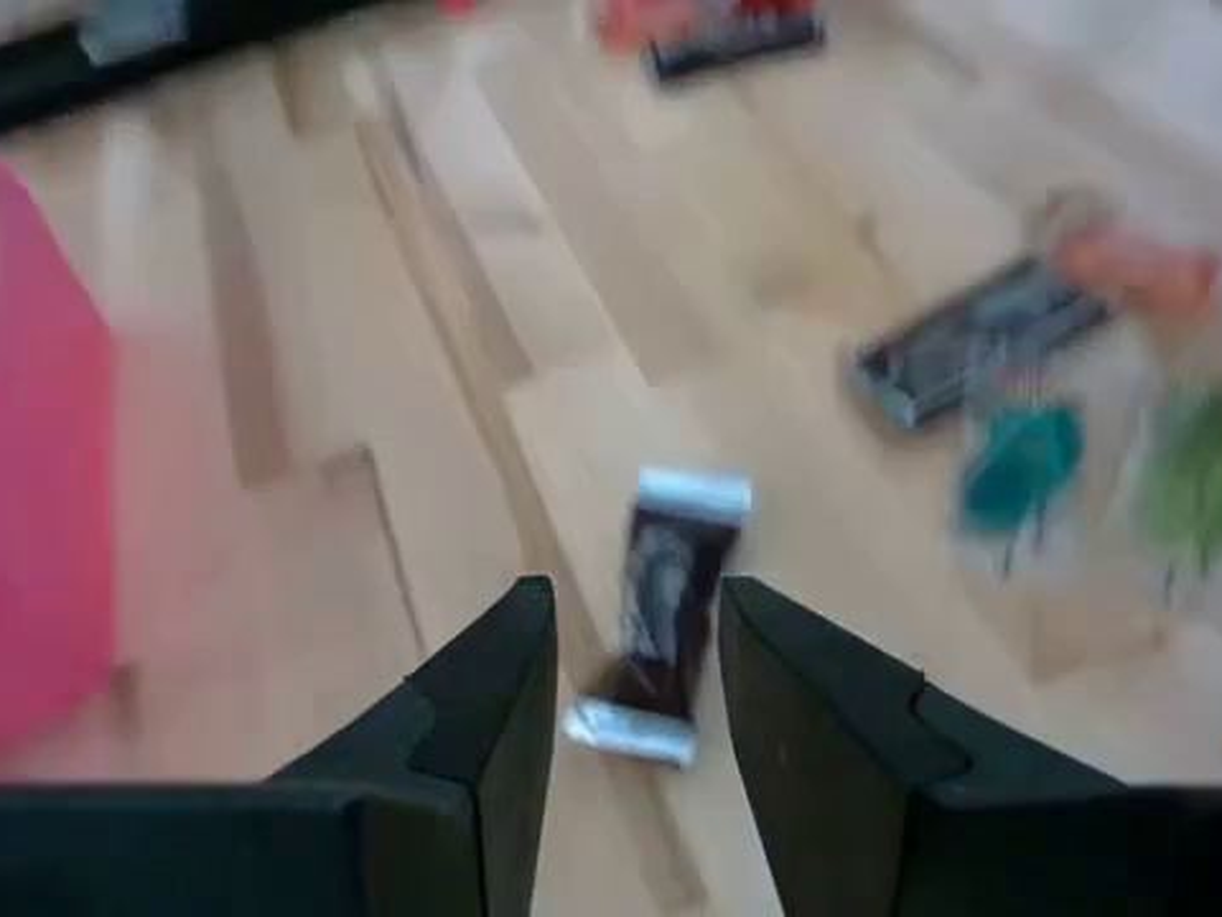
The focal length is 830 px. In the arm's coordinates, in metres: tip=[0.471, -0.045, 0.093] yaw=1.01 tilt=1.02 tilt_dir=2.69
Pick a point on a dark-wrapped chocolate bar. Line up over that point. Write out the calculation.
Dark-wrapped chocolate bar: at (627, 717)
Spot straight below the gripper: (688, 810)
Offset right in the picture: about -0.011 m
Offset up in the picture: about 0.016 m
Picture right, in the arm's axes = (cos(yaw), sin(yaw)) = (cos(1.01), sin(1.01)) = (0.532, 0.847)
Picture up, in the arm's axes = (-sin(yaw), cos(yaw)) = (-0.847, 0.532)
Move = offset right * picture right + offset up * picture up = -0.011 * (0.532, 0.847) + 0.016 * (-0.847, 0.532) = (-0.019, -0.001) m
Goal = tip + move = (0.471, -0.045) + (-0.019, -0.001) = (0.452, -0.046) m
Length of the move = sqrt((-0.019)^2 + (-0.001)^2) = 0.019 m
Lined up to begin with (within 0.02 m)? 0.019 < 0.02, so yes
